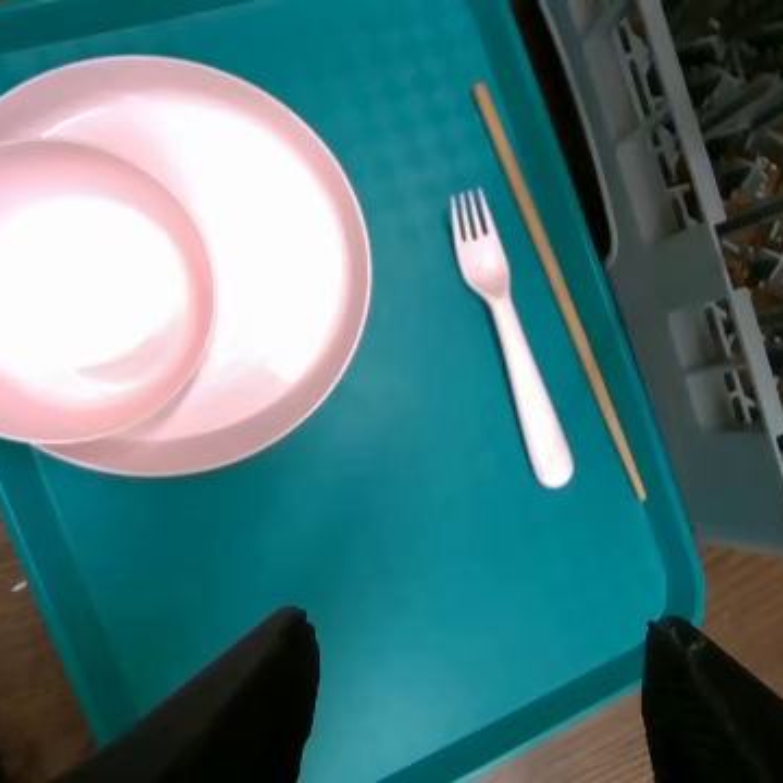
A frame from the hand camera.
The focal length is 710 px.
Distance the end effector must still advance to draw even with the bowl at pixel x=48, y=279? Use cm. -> 22.8 centimetres
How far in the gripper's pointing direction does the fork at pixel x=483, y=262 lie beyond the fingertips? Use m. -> 0.288 metres
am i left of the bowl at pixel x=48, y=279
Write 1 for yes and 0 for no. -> 0
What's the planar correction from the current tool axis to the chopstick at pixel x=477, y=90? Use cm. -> left 0.3 centimetres, up 5.2 centimetres
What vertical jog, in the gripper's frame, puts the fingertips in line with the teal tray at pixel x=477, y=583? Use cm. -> down 17.9 centimetres
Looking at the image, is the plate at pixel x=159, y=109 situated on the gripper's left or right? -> left
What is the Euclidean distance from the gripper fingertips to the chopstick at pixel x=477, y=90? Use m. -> 0.336 metres
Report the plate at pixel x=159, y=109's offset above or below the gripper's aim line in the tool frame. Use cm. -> up 4.7 centimetres
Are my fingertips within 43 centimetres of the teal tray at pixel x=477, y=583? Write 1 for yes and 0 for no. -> 1
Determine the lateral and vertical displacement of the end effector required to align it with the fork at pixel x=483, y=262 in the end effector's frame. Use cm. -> right 0.1 centimetres, down 2.8 centimetres
